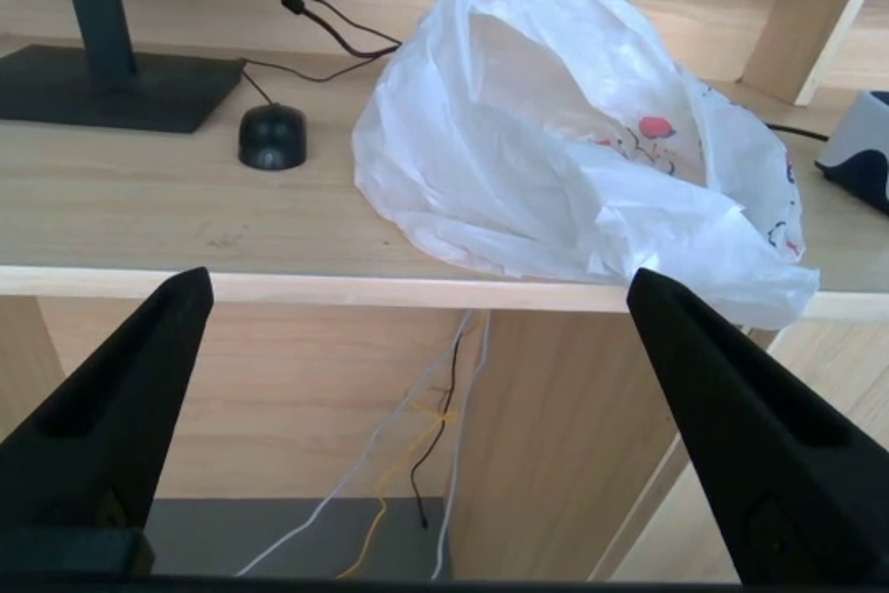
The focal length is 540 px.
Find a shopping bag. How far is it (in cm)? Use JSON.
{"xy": [567, 149], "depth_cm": 23.7}
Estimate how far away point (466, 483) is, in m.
1.03
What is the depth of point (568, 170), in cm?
23.3
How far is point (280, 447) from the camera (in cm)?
114.0
